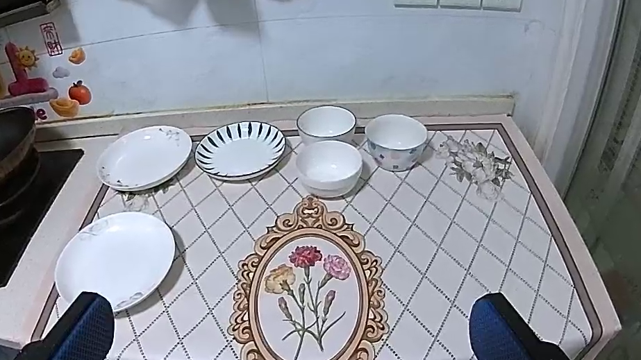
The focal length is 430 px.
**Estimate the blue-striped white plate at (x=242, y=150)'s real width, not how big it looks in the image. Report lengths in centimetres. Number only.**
18.2

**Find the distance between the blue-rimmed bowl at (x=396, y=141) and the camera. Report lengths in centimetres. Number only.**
77.2

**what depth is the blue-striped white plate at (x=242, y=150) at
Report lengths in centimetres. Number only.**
86.6

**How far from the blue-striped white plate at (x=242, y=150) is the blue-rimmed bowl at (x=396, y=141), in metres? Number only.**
0.306

